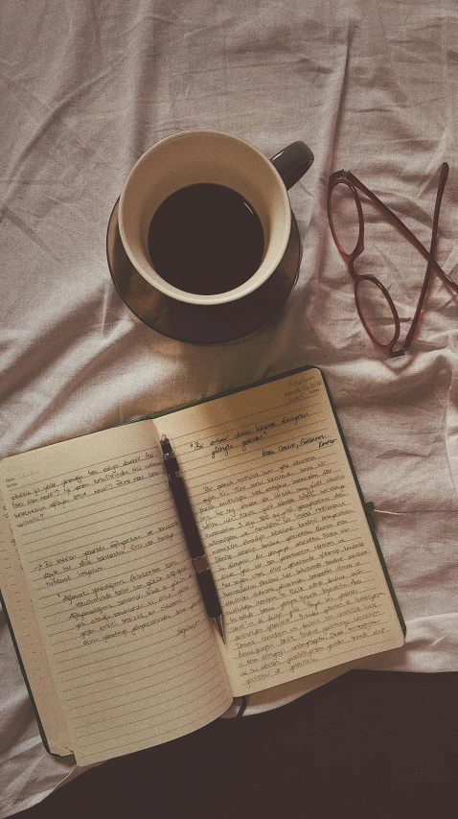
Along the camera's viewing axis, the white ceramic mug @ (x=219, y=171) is 54 cm out.
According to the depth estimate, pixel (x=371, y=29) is 60 cm from the camera.
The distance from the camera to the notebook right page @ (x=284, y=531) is 59 cm.
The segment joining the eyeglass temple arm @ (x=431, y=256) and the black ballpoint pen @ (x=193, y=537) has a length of 26 cm.
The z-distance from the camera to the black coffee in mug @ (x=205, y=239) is 55 cm.
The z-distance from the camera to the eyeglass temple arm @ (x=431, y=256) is 60 cm.
